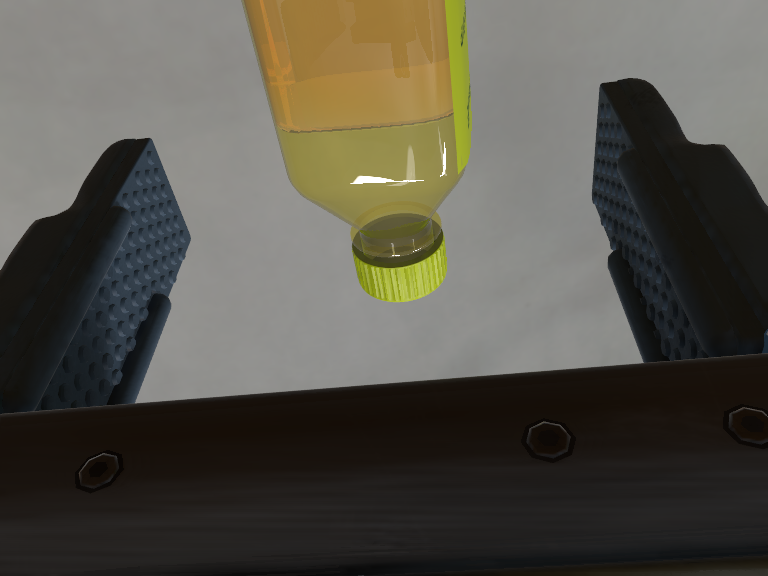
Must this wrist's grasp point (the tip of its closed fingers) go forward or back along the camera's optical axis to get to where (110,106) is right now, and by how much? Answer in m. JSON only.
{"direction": "forward", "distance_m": 0.280}

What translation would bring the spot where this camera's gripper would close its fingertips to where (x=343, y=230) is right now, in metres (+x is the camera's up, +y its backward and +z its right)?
(0.018, -0.374, -0.030)

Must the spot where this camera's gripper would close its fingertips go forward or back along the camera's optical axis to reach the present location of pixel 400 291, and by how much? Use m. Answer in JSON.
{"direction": "forward", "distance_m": 0.095}

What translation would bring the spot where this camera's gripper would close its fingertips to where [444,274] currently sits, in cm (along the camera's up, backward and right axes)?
(-2.2, -10.4, 2.4)

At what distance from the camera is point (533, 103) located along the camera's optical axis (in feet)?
1.612

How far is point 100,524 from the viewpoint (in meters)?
0.061

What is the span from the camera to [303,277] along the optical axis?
21.44 inches

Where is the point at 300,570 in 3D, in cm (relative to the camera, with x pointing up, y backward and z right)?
(-2.4, -5.7, -0.7)

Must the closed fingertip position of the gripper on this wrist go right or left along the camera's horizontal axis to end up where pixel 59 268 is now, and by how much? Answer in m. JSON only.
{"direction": "left", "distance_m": 0.053}

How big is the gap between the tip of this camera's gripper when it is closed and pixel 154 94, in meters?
0.331

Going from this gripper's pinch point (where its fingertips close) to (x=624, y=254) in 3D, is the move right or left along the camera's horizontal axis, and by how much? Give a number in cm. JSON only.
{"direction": "right", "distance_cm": 4.7}

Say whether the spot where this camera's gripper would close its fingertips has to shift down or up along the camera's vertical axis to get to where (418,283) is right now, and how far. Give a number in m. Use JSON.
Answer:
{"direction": "down", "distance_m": 0.025}

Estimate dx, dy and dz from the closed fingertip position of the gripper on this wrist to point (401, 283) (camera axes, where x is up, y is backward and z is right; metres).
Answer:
(-0.025, -0.093, 0.008)

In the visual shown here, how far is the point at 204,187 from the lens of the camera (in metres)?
0.479

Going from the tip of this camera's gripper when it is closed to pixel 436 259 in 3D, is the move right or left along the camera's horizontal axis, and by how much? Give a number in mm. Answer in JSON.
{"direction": "right", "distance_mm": 21}

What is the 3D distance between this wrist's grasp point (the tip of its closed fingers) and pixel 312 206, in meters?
0.360

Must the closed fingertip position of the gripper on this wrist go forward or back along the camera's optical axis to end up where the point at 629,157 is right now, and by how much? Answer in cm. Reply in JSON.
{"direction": "back", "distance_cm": 3.6}

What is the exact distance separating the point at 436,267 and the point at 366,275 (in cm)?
2.6
